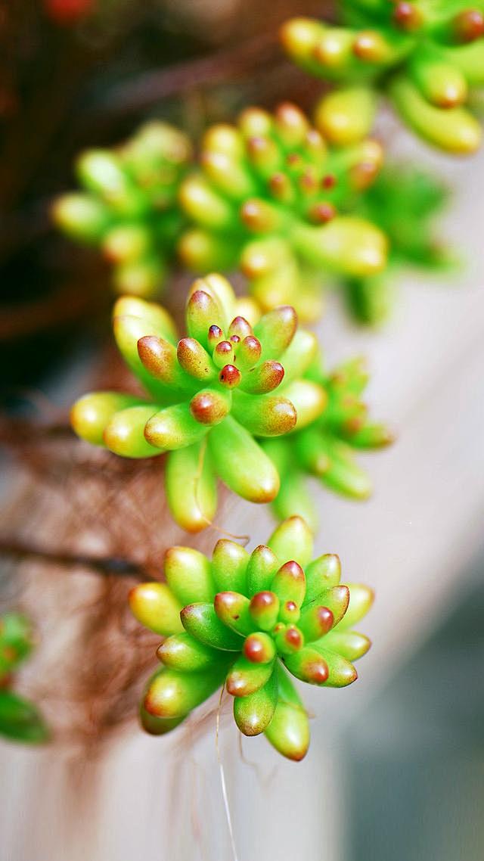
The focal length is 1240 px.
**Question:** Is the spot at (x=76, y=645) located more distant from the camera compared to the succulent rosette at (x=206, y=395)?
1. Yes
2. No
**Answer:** 1. Yes

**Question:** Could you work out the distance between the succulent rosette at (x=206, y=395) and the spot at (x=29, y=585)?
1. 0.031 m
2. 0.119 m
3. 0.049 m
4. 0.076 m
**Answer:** 2. 0.119 m

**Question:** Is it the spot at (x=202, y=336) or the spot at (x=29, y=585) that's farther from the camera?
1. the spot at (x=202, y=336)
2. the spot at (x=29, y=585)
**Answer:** 2. the spot at (x=29, y=585)

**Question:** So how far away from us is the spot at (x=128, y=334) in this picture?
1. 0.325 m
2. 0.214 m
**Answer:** 2. 0.214 m

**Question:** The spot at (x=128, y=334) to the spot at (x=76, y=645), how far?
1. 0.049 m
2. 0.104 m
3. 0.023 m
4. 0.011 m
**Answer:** 2. 0.104 m

